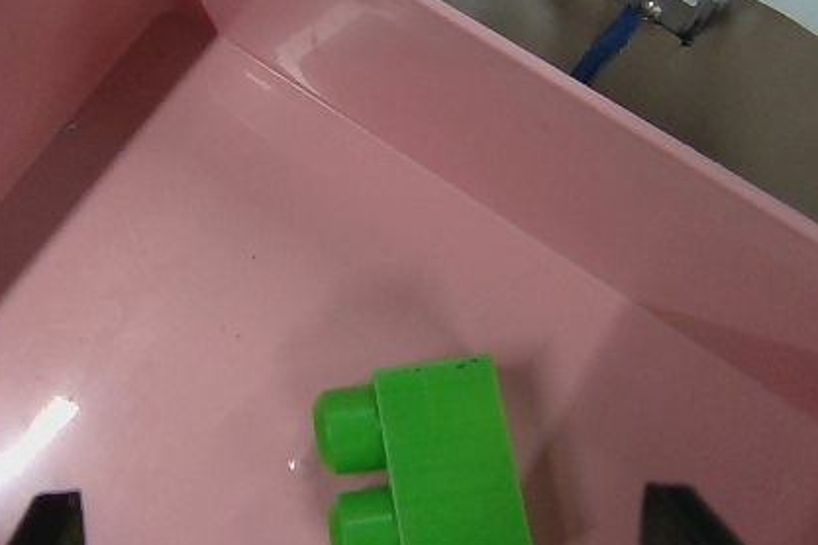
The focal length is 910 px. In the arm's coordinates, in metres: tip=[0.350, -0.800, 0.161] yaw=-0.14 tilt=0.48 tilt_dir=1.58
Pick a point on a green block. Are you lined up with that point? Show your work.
Green block: pixel (446, 522)
Going straight down, the gripper lands at: (367, 524)
Offset right in the image ≈ 0.023 m
Offset up in the image ≈ 0.000 m
Image right, in the arm's axes = (cos(yaw), sin(yaw)) = (cos(-0.14), sin(-0.14)) = (0.990, -0.140)
Image up, in the arm's axes = (-sin(yaw), cos(yaw)) = (0.140, 0.990)
Move = offset right · image right + offset up · image up = 0.023 · (0.990, -0.140) + 0.000 · (0.140, 0.990) = (0.023, -0.003) m
Target = tip + move = (0.350, -0.800) + (0.023, -0.003) = (0.373, -0.803) m
Length of the move = √(0.023² + (-0.003)²) = 0.023 m
Lined up (within 0.02 m)? 0.023 ≥ 0.02, so no
